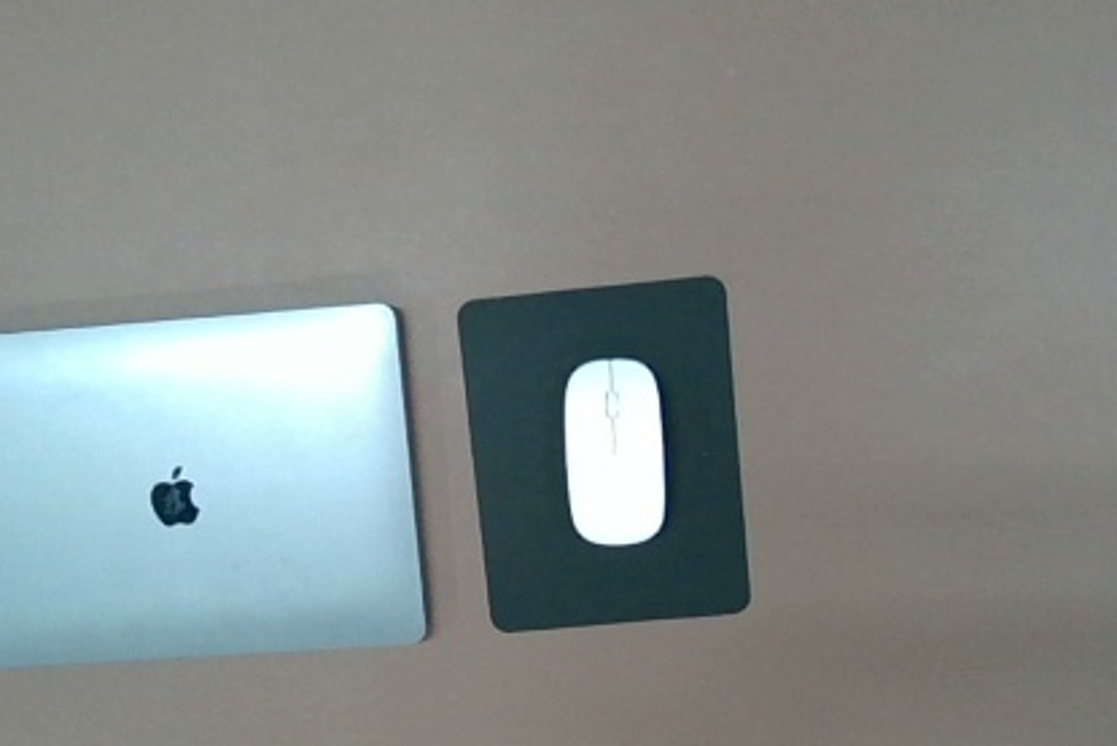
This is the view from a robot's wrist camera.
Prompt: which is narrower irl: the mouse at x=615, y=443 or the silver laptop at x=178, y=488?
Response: the mouse

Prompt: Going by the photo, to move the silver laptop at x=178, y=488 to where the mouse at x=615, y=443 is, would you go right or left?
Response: right

